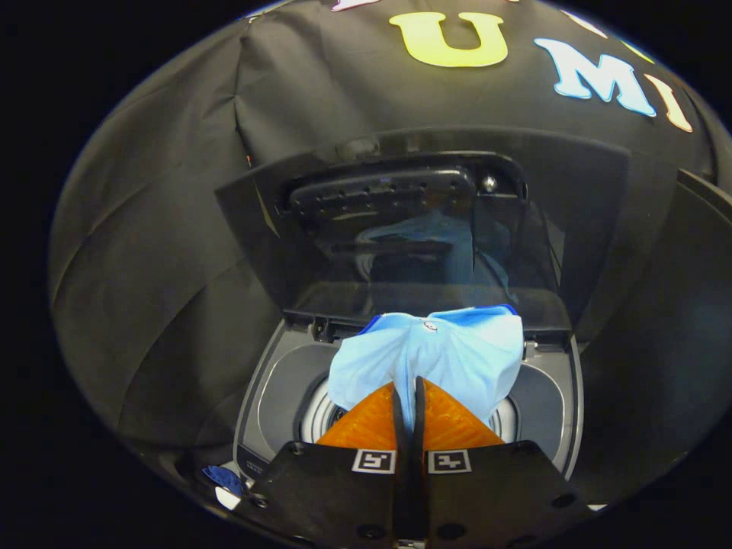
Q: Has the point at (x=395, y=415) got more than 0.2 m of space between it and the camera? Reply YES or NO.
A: NO.
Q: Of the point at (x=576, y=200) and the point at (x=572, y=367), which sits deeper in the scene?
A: The point at (x=572, y=367).
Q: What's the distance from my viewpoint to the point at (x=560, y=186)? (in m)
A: 0.123 m.
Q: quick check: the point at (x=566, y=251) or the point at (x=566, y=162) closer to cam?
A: The point at (x=566, y=162).
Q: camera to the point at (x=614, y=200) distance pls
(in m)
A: 0.103 m.
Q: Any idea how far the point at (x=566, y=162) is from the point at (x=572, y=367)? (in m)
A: 0.214 m.
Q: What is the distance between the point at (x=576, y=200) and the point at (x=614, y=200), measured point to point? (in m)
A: 0.035 m.
